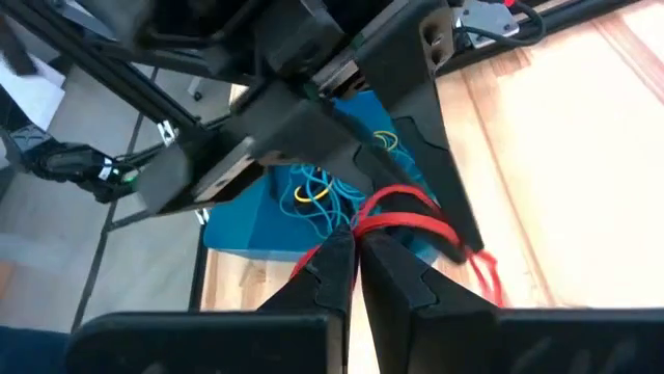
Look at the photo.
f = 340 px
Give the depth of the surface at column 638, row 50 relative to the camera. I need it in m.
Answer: 0.330 m
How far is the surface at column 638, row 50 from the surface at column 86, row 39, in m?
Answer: 0.564 m
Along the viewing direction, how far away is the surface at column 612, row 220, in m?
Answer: 0.273 m
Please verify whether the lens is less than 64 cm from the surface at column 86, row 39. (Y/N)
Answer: Y
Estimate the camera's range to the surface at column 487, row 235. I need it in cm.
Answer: 31.2 cm
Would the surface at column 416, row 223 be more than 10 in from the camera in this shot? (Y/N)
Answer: N
